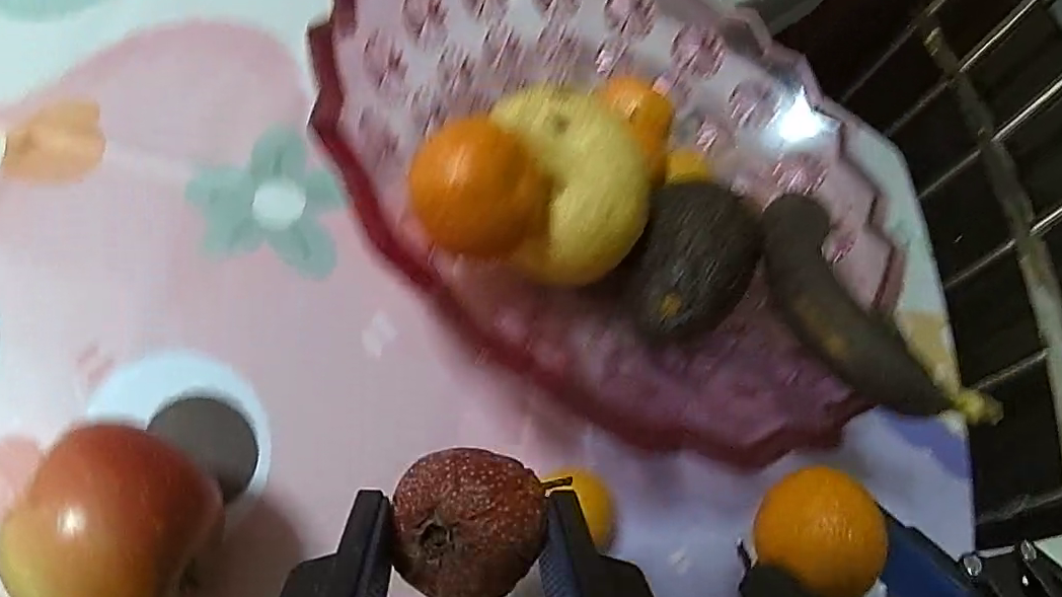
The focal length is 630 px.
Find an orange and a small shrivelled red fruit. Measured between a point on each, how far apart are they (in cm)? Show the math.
Orange: at (822, 528), depth ≈ 12.8 cm
Small shrivelled red fruit: at (467, 510), depth ≈ 10.7 cm
Difference across the image ≈ 8.8 cm
Depth difference = 12.8 - 10.7 = 2.1 cm
Distance = sqrt(difference across the image^2 + depth difference^2) = sqrt(8.8^2 + 2.1^2) = 9.0 cm
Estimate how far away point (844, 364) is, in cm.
18.7
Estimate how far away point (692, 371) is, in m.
0.228
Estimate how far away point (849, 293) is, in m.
0.196
